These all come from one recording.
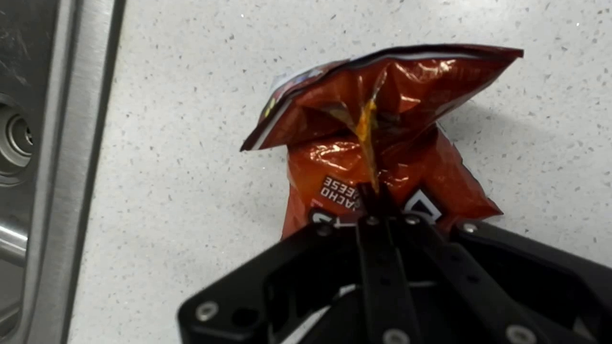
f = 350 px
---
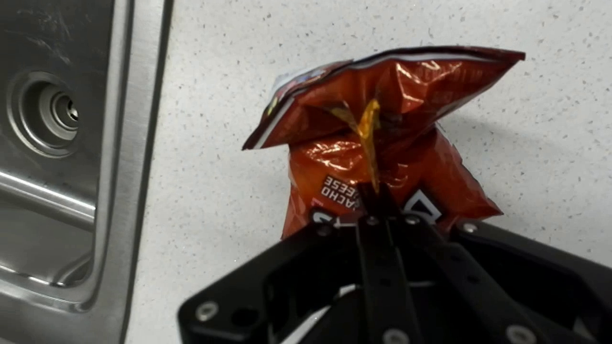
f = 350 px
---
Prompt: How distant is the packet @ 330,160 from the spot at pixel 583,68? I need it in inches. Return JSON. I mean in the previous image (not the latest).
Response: {"estimate_in": 6.1}

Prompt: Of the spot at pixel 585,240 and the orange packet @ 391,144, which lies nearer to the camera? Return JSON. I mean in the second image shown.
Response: {"estimate": "orange packet @ 391,144"}

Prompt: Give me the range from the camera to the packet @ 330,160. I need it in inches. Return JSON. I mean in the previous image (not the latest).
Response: {"estimate_in": 6.3}

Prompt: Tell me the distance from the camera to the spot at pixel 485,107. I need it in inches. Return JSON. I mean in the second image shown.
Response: {"estimate_in": 9.9}

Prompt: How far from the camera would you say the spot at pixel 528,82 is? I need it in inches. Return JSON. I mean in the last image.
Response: {"estimate_in": 9.5}

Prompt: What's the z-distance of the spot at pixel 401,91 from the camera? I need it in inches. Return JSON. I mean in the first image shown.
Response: {"estimate_in": 5.2}

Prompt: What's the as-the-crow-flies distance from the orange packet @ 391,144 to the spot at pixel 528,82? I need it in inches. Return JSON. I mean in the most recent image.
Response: {"estimate_in": 6.2}

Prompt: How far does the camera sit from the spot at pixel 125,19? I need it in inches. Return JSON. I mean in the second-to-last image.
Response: {"estimate_in": 8.9}

